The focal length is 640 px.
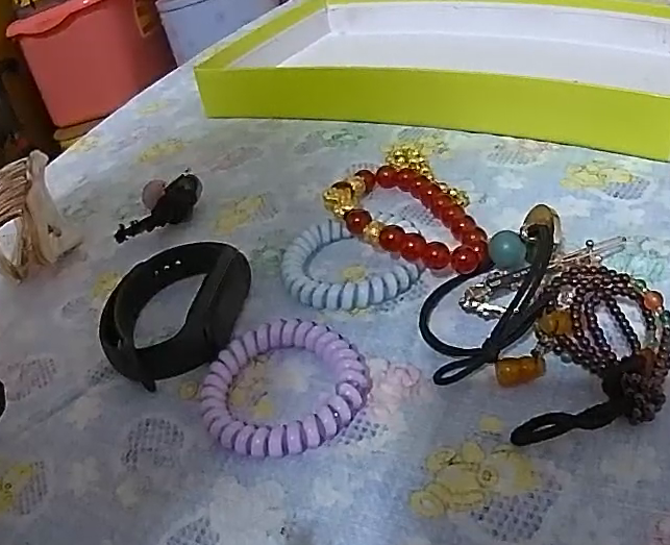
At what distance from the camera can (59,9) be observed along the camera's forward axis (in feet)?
2.85

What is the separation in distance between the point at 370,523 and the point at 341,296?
84 mm

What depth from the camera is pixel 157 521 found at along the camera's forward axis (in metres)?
0.17

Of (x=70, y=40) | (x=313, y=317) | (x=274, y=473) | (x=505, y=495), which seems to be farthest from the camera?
(x=70, y=40)

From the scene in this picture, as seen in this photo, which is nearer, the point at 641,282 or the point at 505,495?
the point at 505,495

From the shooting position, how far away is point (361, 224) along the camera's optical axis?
235 millimetres

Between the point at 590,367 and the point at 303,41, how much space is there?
365 millimetres

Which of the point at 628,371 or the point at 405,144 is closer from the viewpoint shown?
the point at 628,371

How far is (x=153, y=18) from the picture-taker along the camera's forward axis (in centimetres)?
96.4

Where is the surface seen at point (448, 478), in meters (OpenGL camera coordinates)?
(0.029, -0.054, -0.160)

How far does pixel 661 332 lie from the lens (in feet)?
0.56

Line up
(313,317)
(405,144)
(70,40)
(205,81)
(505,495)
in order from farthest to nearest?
(70,40) → (205,81) → (405,144) → (313,317) → (505,495)

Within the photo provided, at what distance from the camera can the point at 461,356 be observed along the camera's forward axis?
0.19m

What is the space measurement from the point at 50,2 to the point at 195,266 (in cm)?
86.6

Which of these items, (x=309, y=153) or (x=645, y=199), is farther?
(x=309, y=153)

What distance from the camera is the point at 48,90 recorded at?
963 millimetres

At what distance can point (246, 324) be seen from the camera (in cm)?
22.8

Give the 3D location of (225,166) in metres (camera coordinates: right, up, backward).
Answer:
(-0.058, 0.056, -0.332)

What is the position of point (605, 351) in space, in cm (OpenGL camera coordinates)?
(7.5, -2.1, -16.7)

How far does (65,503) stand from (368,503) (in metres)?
0.10

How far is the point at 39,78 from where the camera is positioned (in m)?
0.95

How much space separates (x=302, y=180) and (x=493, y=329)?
0.13m

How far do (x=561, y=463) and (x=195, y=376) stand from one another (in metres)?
0.12
